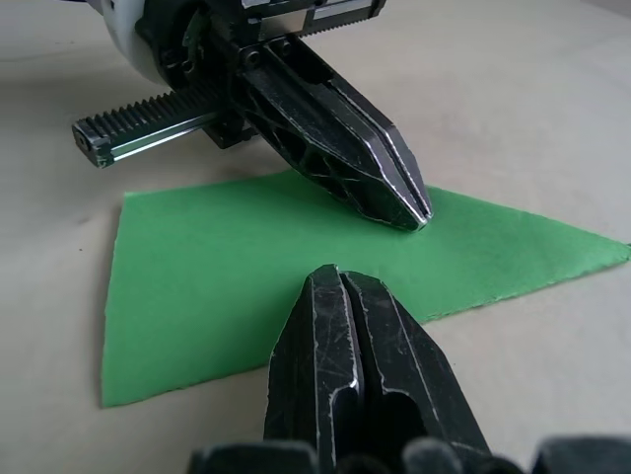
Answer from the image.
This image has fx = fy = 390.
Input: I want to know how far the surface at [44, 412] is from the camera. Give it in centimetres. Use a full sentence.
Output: The camera sees the surface at [44, 412] at a depth of 8.4 cm.
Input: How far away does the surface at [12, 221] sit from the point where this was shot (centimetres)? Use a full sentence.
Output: The camera is separated from the surface at [12, 221] by 12.3 cm.
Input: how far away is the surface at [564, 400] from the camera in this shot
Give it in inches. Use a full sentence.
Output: The estimated depth of the surface at [564, 400] from the camera is 3.5 in.
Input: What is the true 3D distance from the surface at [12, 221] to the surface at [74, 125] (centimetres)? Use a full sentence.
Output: A straight line from the surface at [12, 221] to the surface at [74, 125] would be 4.3 cm long.
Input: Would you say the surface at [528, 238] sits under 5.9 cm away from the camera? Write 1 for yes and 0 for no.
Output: 0
